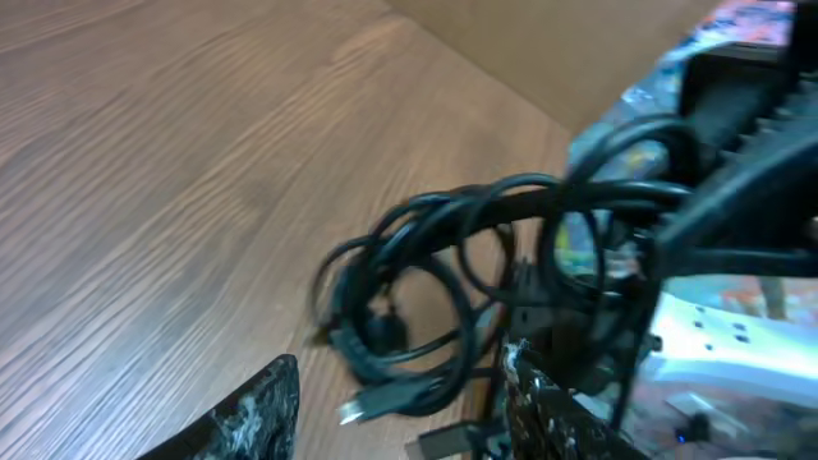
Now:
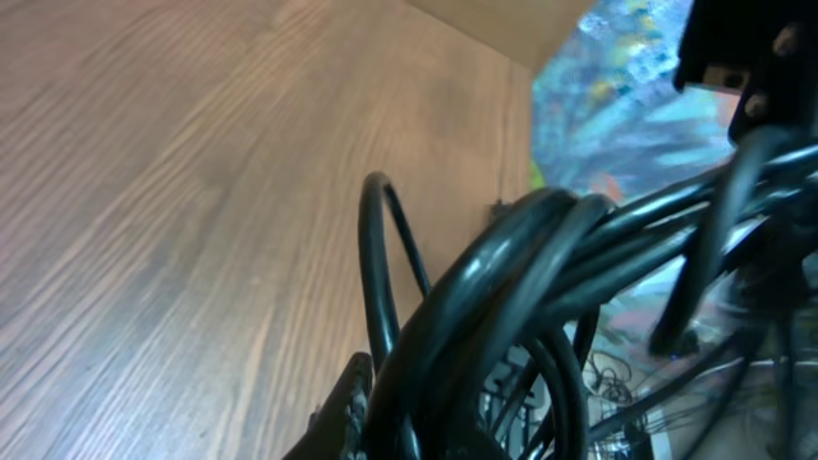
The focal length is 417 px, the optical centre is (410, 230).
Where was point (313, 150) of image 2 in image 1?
[352, 184]
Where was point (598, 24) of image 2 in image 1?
[641, 97]
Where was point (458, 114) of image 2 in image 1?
[493, 166]
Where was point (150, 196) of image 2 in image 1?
[194, 209]
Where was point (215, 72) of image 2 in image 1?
[272, 97]
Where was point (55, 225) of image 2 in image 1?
[104, 225]
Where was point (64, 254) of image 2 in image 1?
[108, 255]
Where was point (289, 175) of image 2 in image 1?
[325, 206]
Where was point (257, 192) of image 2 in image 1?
[293, 218]
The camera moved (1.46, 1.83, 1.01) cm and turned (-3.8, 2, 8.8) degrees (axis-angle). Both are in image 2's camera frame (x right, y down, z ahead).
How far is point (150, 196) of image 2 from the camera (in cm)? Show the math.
In image 1: (194, 209)
Lens distortion: small
Corrected for the turn = (194, 209) rotated by (3.8, -2, -8.8) degrees = (172, 216)
Shift in x = 172 − 150 = 22 px
Pixels from centre = 172 − 410 = -238 px
Depth = (focal length × move right − pixels from centre × move ahead) ÷ shift = (417 × 1.46 − (-238) × 1.01) ÷ 22 = (608.82 − (-240.38)) ÷ 22 = 849.2 ÷ 22 = 38.6 cm
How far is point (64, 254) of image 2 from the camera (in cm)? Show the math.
In image 1: (108, 255)
Lens distortion: small
Corrected for the turn = (108, 255) rotated by (3.8, -2, -8.8) degrees = (93, 276)
Shift in x = 93 − 64 = 29 px
Pixels from centre = 93 − 410 = -317 px
Depth = (focal length × move right − pixels from centre × move ahead) ÷ shift = (417 × 1.46 − (-317) × 1.01) ÷ 29 = (608.82 − (-320.17)) ÷ 29 = 928.99 ÷ 29 = 32.0 cm
